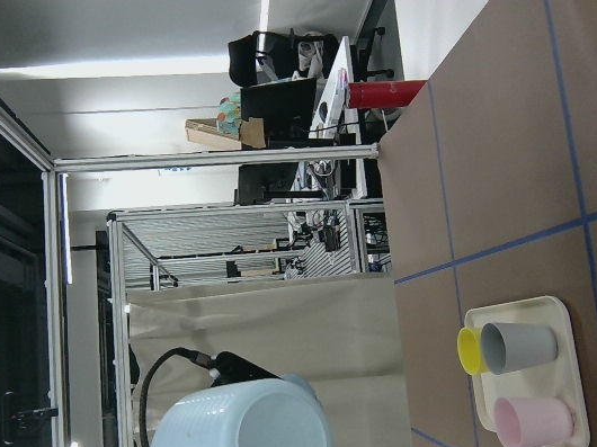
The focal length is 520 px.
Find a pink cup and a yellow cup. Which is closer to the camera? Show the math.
Pink cup: at (528, 422), depth ≈ 70.1 cm
Yellow cup: at (469, 337), depth ≈ 84.6 cm
Compare the depths: 70.1 < 84.6
Closer: pink cup
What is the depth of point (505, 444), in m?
0.741
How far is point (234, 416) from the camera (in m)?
0.263
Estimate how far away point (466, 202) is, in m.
0.983
